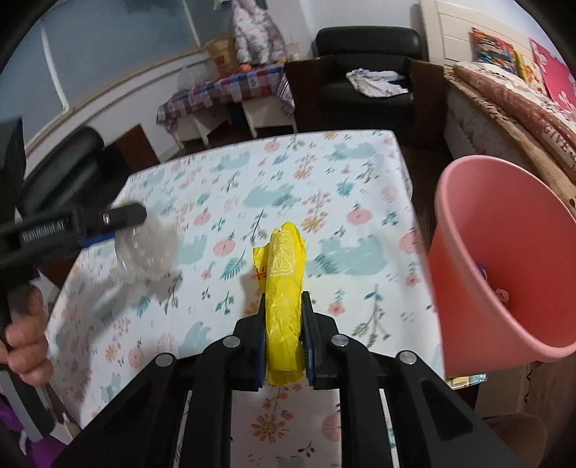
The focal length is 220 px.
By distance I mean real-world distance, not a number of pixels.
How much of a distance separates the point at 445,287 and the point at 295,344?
121 mm

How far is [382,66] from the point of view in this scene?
1024mm

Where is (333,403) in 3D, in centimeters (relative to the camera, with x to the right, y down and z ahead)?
(2.8, 9.4, 10.5)

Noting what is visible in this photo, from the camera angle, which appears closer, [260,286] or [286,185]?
[260,286]

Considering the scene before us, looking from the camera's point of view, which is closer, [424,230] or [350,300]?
[350,300]

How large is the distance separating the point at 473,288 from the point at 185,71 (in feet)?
6.932

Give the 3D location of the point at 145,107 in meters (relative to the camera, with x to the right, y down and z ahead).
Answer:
(-1.247, -1.218, 1.396)

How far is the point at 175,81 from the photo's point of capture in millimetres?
1526

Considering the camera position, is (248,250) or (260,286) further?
(248,250)

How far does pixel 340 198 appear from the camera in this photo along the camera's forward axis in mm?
214

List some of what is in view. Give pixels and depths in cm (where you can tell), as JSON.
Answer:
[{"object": "bubble wrap", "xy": [151, 248], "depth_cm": 14.7}, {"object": "crumpled yellow plastic bag", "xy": [283, 273], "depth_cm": 10.9}, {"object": "pink bin", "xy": [504, 259]}]

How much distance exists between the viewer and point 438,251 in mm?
137

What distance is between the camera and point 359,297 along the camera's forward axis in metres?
0.146

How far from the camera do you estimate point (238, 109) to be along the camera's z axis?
1797 millimetres

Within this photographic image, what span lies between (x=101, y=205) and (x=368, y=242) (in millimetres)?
1218

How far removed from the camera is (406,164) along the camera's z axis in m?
0.980

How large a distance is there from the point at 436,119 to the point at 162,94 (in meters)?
2.191

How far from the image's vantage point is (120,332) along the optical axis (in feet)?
0.543
